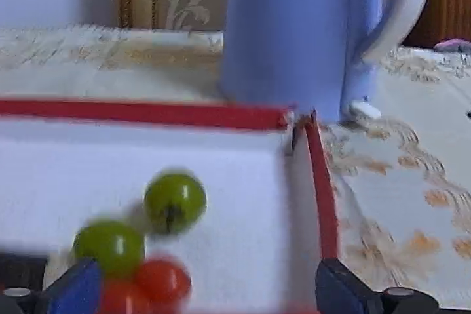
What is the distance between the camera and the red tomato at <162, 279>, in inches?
Roughly 8 in.
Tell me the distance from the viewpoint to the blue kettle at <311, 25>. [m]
Somewhere near 0.37 m.
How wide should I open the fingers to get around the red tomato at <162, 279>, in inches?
Around 1 in, I'd say.
